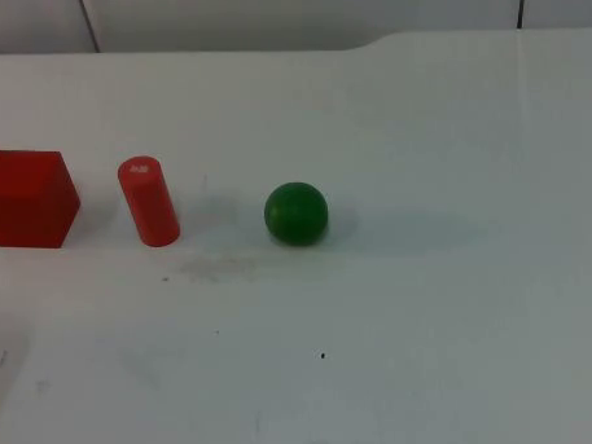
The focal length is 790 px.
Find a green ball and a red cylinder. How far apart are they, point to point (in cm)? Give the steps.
Green ball: pixel (296, 215), depth ≈ 53.3 cm
Red cylinder: pixel (140, 174), depth ≈ 52.4 cm
Gap across the image ≈ 10.5 cm
Depth gap = 53.3 - 52.4 = 0.9 cm
Total distance = √(gap across the image² + depth gap²) = √(10.5² + 0.9²) = 10.5 cm
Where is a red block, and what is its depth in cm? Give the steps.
Position in the image: (22, 196)
Edge pixels: (21, 247), (24, 152)
Size in the image = √((24 - 21)² + (247 - 152)²) = 95 px
Real size ≈ 6.6 cm
Depth = focal length × real size / size in the image = 790 × 6.6 / 95 = 54.9 cm
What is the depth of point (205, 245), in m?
0.565
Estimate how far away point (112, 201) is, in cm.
59.9
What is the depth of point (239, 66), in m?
0.710
